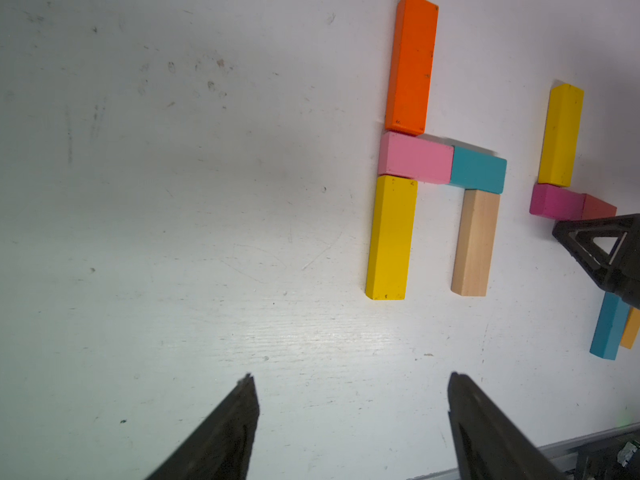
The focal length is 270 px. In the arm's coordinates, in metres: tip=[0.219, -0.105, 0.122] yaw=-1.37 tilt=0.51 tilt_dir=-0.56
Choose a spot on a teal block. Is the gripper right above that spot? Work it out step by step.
Teal block: pixel (478, 169)
Going straight down, the gripper lands at: (304, 293)
Offset right in the image ~ 0.145 m
Offset up in the image ~ 0.089 m
Image right, in the arm's axes = (cos(yaw), sin(yaw)) = (cos(-1.37), sin(-1.37)) = (0.199, -0.980)
Image up, in the arm's axes = (-sin(yaw), cos(yaw)) = (0.980, 0.199)
Move = offset right * image right + offset up * image up = 0.145 * (0.199, -0.980) + 0.089 * (0.980, 0.199) = (0.116, -0.124) m
New position = tip + move = (0.219, -0.105) + (0.116, -0.124) = (0.335, -0.229) m
Distance to move = sqrt(0.116**2 + (-0.124)**2) = 0.170 m
Lined up (within 0.02 m)? 0.170 >= 0.02, so no
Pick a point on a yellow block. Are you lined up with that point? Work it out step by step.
Yellow block: pixel (387, 264)
Going straight down, the gripper lands at: (304, 293)
Offset right in the image ~ 0.061 m
Offset up in the image ~ 0.019 m
Image right, in the arm's axes = (cos(yaw), sin(yaw)) = (cos(-1.37), sin(-1.37)) = (0.199, -0.980)
Image up, in the arm's axes = (-sin(yaw), cos(yaw)) = (0.980, 0.199)
Move = offset right * image right + offset up * image up = 0.061 * (0.199, -0.980) + 0.019 * (0.980, 0.199) = (0.031, -0.056) m
New position = tip + move = (0.219, -0.105) + (0.031, -0.056) = (0.250, -0.161) m
Distance to move = sqrt(0.031**2 + (-0.056)**2) = 0.064 m
Lined up (within 0.02 m)? 0.064 >= 0.02, so no
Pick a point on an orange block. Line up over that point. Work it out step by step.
Orange block: pixel (408, 77)
Going straight down, the gripper lands at: (304, 293)
Offset right in the image ~ 0.077 m
Offset up in the image ~ 0.149 m
Image right, in the arm's axes = (cos(yaw), sin(yaw)) = (cos(-1.37), sin(-1.37)) = (0.199, -0.980)
Image up, in the arm's axes = (-sin(yaw), cos(yaw)) = (0.980, 0.199)
Move = offset right * image right + offset up * image up = 0.077 * (0.199, -0.980) + 0.149 * (0.980, 0.199) = (0.161, -0.046) m
New position = tip + move = (0.219, -0.105) + (0.161, -0.046) = (0.380, -0.151) m
Distance to move = sqrt(0.161**2 + (-0.046)**2) = 0.167 m
Lined up before the move (within 0.02 m)? 0.167 >= 0.02, so no
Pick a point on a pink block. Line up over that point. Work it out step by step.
Pink block: pixel (411, 157)
Going straight down, the gripper lands at: (304, 293)
Offset right in the image ~ 0.080 m
Offset up in the image ~ 0.095 m
Image right, in the arm's axes = (cos(yaw), sin(yaw)) = (cos(-1.37), sin(-1.37)) = (0.199, -0.980)
Image up, in the arm's axes = (-sin(yaw), cos(yaw)) = (0.980, 0.199)
Move = offset right * image right + offset up * image up = 0.080 * (0.199, -0.980) + 0.095 * (0.980, 0.199) = (0.109, -0.059) m
New position = tip + move = (0.219, -0.105) + (0.109, -0.059) = (0.328, -0.164) m
Distance to move = sqrt(0.109**2 + (-0.059)**2) = 0.124 m
Lined up before the move (within 0.02 m)? 0.124 >= 0.02, so no
